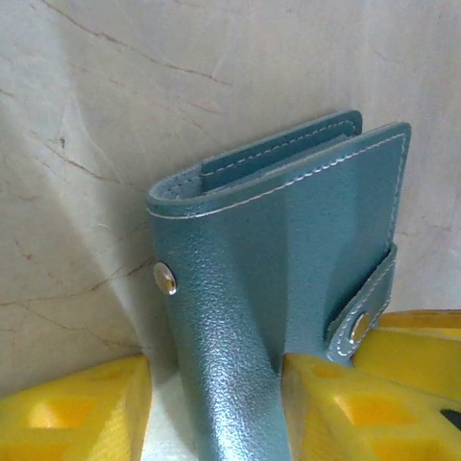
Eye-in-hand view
Operator: Required end-effector translation to the leather at (272, 232)?
Robot: right 0.4 inches, up 1.6 inches, back 0.1 inches
